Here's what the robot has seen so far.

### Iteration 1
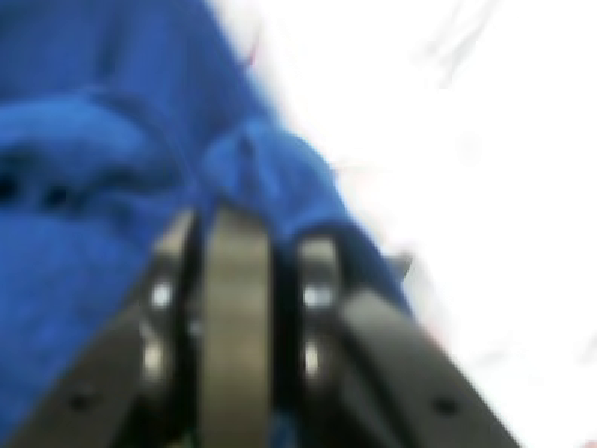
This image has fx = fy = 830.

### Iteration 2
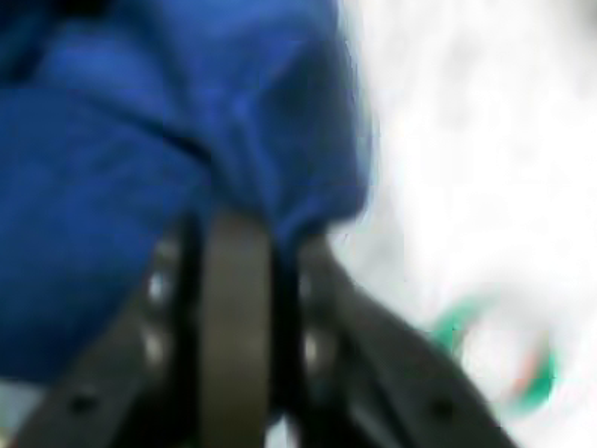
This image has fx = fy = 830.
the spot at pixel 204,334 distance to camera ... 9.4 centimetres
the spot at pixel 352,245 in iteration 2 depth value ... 35.7 centimetres
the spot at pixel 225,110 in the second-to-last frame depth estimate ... 26.6 centimetres
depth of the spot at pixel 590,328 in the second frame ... 34.8 centimetres
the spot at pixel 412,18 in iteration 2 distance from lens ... 37.8 centimetres
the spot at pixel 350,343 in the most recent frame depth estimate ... 9.5 centimetres
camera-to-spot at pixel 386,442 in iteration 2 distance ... 8.1 centimetres
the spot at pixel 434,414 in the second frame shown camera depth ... 8.3 centimetres
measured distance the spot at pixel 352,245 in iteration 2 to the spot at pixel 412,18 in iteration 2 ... 10.3 centimetres
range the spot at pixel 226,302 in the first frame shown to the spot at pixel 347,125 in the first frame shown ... 17.8 centimetres
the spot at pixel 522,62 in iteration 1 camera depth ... 26.0 centimetres
